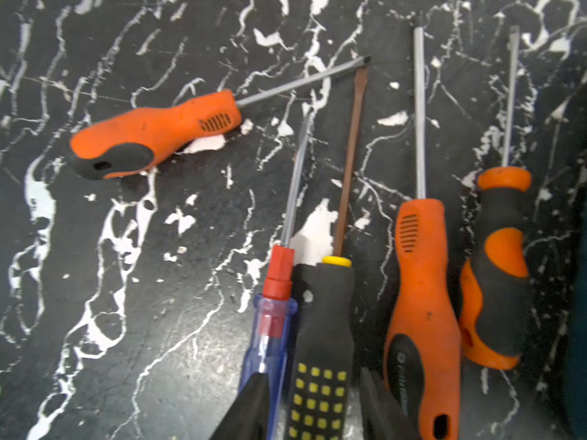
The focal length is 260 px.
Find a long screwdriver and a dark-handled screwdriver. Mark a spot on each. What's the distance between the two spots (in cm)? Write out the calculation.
Long screwdriver: pixel (128, 143), depth ≈ 12.7 cm
Dark-handled screwdriver: pixel (495, 288), depth ≈ 10.7 cm
Gap in the image plane ≈ 17.7 cm
Depth gap = 12.7 − 10.7 = 2.0 cm
Total distance = √(gap in the image plane² + depth gap²) = √(17.7² + 2.0²) = 17.8 cm
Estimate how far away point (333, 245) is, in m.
0.135
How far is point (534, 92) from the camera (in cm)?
13.9
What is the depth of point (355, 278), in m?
0.135
